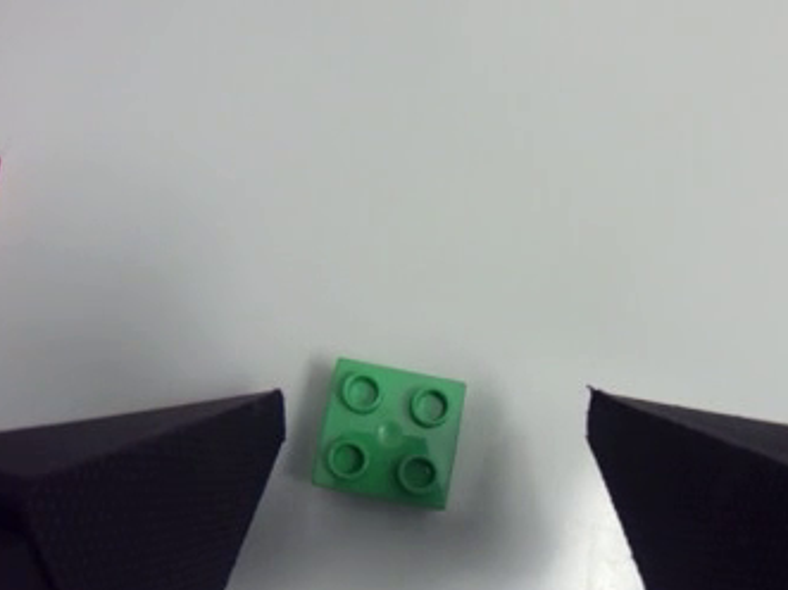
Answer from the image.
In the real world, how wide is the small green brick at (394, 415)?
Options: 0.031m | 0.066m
0.031m
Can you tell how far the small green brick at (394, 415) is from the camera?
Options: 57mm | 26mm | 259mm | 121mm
121mm
